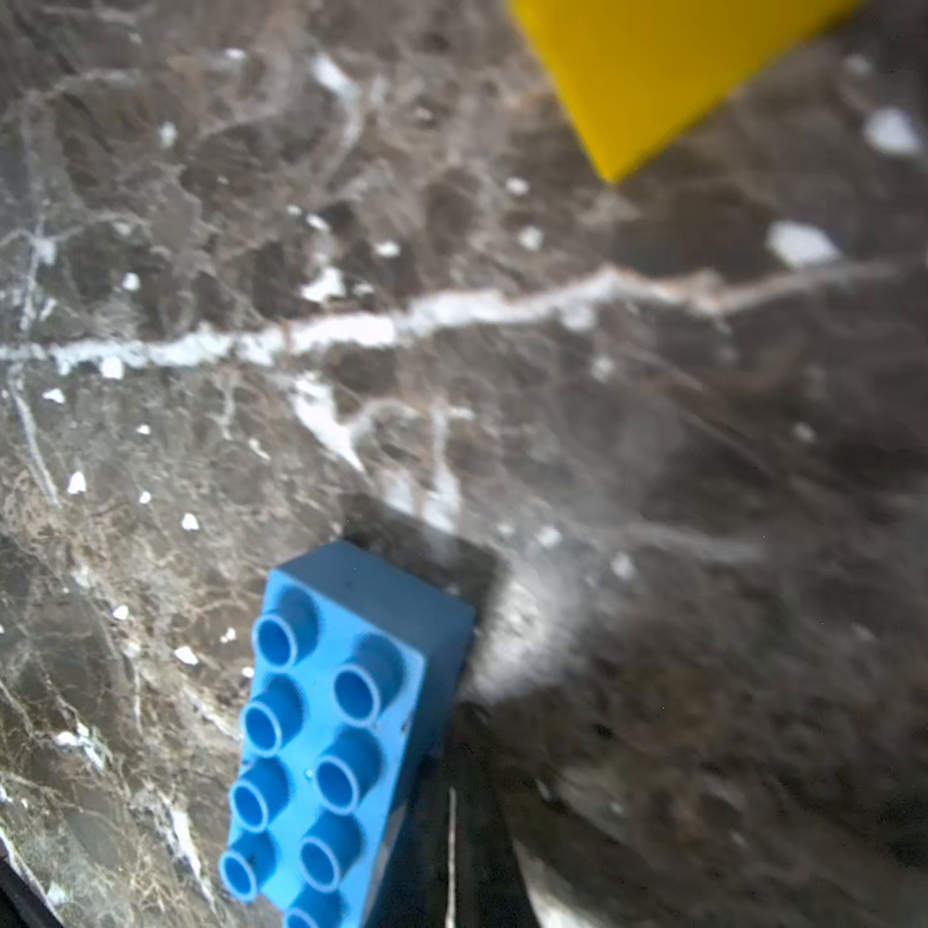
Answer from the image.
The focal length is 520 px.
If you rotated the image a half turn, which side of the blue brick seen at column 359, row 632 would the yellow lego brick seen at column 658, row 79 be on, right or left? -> left
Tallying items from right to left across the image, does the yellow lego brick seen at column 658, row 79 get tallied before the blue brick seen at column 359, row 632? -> yes
